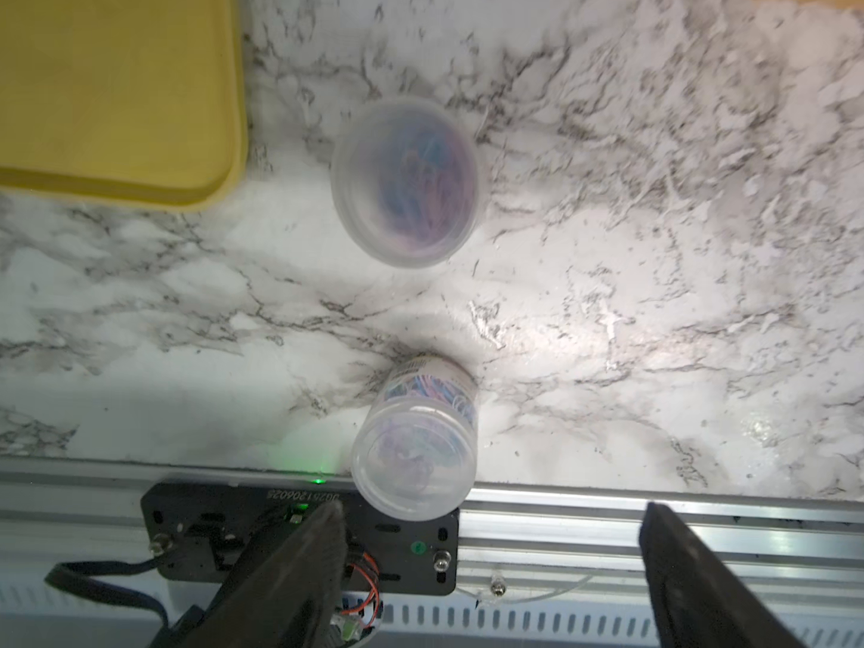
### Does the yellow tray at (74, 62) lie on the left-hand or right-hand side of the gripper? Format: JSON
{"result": "left"}

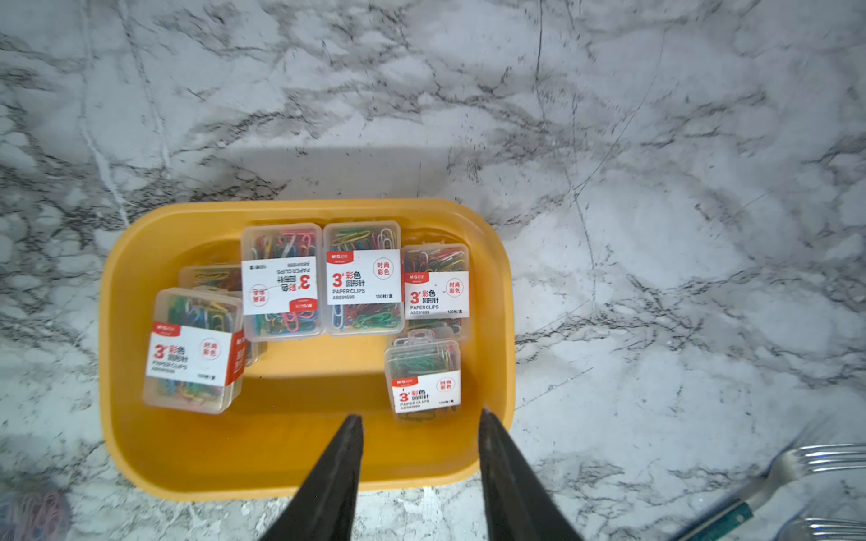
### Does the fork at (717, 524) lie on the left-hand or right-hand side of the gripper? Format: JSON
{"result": "right"}

